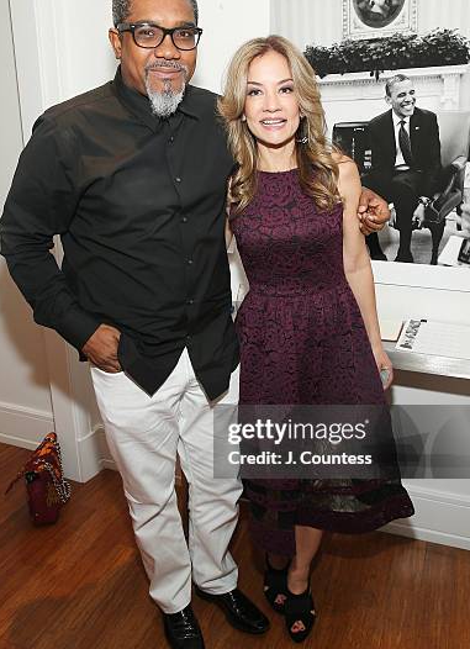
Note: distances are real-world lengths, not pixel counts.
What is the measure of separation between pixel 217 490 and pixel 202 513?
104 mm

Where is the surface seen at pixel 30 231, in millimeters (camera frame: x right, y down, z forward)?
(-532, -242, 1633)

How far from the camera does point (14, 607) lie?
7.03 feet

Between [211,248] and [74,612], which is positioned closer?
[211,248]

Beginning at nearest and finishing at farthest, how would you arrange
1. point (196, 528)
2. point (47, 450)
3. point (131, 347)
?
point (131, 347)
point (196, 528)
point (47, 450)

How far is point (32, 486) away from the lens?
2.48 metres

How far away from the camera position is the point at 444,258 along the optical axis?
2.02 meters

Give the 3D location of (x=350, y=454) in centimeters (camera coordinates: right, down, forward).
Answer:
(35, 39, 186)

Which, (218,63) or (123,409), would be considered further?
(218,63)

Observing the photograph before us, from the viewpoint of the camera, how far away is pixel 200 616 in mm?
2091

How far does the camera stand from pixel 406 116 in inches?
75.6

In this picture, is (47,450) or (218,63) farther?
(47,450)

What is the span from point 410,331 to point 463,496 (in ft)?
2.42

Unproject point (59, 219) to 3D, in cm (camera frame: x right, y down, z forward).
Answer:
(-46, -28, 165)

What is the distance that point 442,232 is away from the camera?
1.99m

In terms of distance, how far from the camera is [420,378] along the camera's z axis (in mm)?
2240

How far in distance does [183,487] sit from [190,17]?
187cm

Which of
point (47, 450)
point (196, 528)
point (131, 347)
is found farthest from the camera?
point (47, 450)

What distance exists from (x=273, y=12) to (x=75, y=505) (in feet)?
6.73

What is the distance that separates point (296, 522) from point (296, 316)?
26.0 inches

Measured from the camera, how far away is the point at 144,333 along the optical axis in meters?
1.69

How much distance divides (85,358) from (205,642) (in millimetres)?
996

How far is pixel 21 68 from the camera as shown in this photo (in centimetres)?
233
